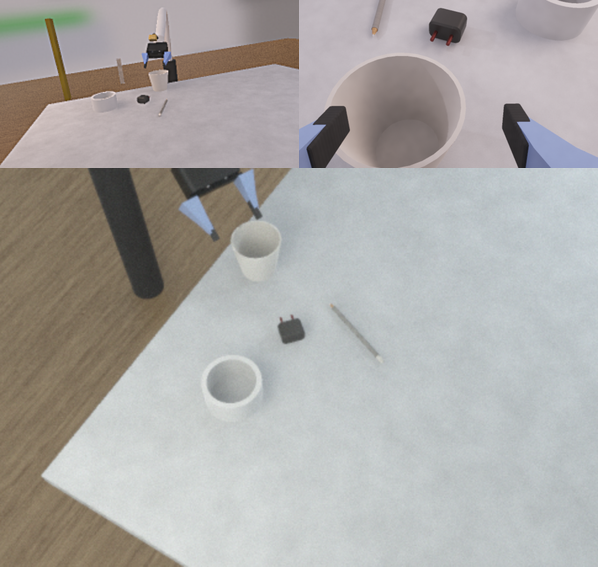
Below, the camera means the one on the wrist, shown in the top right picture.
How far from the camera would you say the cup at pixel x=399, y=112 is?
~210 mm.
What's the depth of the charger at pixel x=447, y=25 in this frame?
~268 mm.
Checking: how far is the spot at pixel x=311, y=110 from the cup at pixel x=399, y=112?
~87 mm.
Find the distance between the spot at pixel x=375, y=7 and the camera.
~319 mm.
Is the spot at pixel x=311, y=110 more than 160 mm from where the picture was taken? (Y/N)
Y.
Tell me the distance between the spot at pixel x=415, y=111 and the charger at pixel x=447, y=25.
~110 mm.
